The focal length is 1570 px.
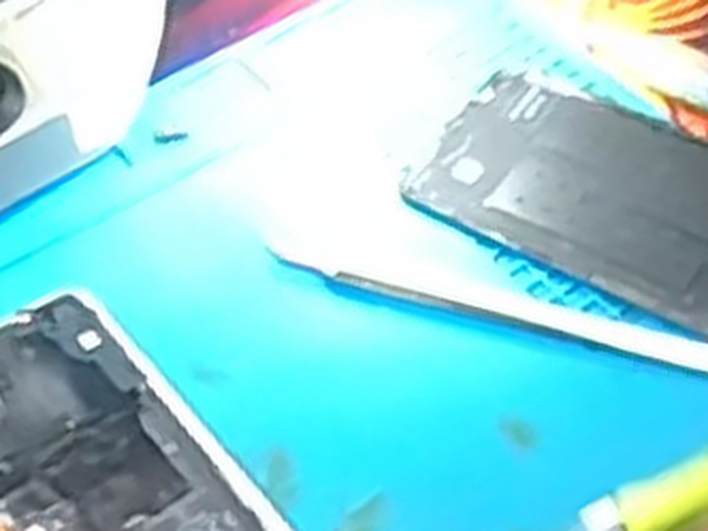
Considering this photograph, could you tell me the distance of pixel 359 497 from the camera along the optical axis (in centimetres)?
43.0

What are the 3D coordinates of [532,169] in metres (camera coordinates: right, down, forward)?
(0.057, -0.031, 0.502)

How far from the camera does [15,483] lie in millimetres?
427

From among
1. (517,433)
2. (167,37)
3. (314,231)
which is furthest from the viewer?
(167,37)

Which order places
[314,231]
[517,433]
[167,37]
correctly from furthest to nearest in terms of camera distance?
[167,37], [314,231], [517,433]

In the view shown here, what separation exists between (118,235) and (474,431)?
0.13 metres

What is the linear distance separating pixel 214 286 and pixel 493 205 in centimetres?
9.2

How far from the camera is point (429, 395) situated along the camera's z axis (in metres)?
0.45

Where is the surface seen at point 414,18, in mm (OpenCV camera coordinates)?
(22, -88, 554)

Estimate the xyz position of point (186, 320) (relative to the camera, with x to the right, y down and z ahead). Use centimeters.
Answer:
(-4.9, 1.6, 46.7)

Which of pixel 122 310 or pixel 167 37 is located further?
pixel 167 37

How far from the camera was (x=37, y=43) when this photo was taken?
52.5cm

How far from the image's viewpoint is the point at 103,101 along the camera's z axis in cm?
52.9

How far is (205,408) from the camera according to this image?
44.7 centimetres

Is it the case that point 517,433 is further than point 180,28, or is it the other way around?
point 180,28

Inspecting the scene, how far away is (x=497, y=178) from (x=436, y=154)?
22 millimetres

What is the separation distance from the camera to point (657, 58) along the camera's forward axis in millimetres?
525

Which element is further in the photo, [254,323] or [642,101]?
[642,101]

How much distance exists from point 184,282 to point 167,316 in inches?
0.56

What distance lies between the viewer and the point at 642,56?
530 millimetres

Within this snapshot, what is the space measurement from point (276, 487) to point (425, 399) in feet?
0.17

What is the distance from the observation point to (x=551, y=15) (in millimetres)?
556

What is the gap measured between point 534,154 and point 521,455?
0.12 m
